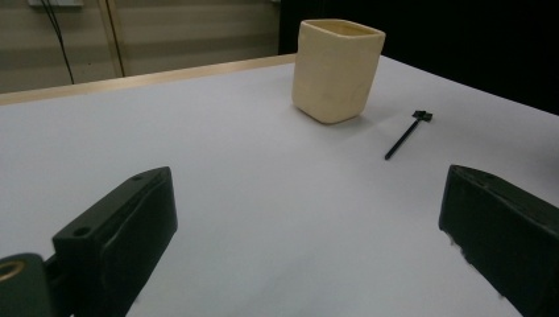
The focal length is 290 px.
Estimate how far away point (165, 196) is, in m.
0.082
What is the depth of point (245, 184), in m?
0.262
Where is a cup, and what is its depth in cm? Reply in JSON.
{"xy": [340, 44], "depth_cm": 30.5}
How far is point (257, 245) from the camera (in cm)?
20.9
